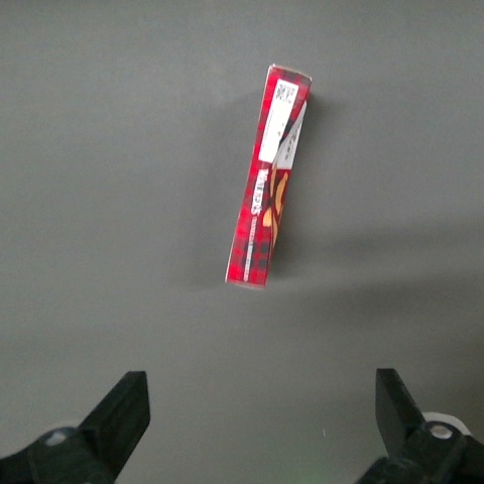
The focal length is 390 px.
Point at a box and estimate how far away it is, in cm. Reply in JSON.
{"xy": [267, 180], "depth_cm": 37.9}
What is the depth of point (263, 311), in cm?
51.7
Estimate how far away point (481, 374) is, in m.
0.54
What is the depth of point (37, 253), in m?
0.50
